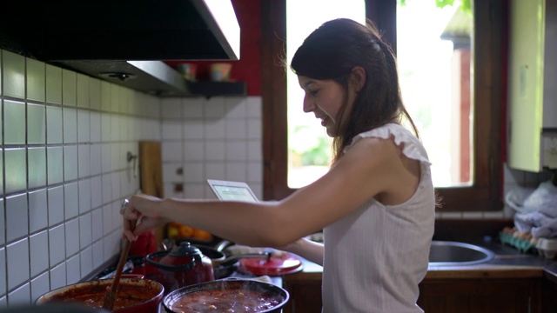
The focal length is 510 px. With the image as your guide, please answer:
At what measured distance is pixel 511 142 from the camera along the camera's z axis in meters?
2.44

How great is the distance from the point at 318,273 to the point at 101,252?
2.54 ft

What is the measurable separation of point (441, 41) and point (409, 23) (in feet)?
0.62

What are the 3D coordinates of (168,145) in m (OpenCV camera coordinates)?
(-0.55, -0.05, 2.54)

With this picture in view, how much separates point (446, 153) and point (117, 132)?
1609mm

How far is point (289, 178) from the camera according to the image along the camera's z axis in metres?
2.53

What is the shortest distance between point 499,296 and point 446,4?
4.53ft

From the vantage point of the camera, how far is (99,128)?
1727 millimetres

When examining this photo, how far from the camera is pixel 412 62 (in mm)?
2531

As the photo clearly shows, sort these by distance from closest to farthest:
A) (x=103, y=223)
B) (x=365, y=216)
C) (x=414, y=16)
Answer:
(x=365, y=216)
(x=103, y=223)
(x=414, y=16)

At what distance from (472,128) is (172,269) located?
1.77 metres

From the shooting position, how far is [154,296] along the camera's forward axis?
1.13m

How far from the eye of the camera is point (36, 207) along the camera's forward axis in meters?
1.27

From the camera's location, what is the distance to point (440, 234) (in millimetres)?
2480

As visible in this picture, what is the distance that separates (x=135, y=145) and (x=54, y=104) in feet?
2.55

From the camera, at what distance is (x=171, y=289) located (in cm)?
141

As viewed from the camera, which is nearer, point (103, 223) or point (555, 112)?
point (103, 223)

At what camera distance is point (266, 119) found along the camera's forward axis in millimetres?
2516

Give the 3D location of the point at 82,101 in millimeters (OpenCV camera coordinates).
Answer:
(-607, -171, 1584)

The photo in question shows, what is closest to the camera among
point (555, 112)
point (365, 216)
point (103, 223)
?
point (365, 216)

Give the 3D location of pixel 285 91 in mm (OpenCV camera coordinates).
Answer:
(32, -318, 2510)

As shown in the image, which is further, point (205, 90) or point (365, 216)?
point (205, 90)

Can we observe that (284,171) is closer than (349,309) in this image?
No
